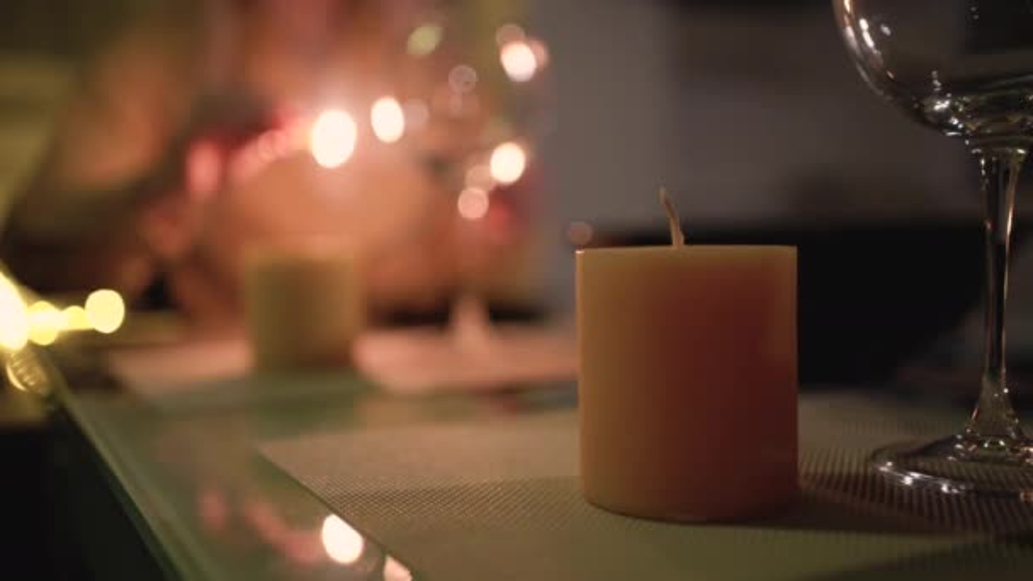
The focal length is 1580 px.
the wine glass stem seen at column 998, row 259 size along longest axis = 8.5 centimeters
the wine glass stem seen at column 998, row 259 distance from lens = 46.0 centimeters
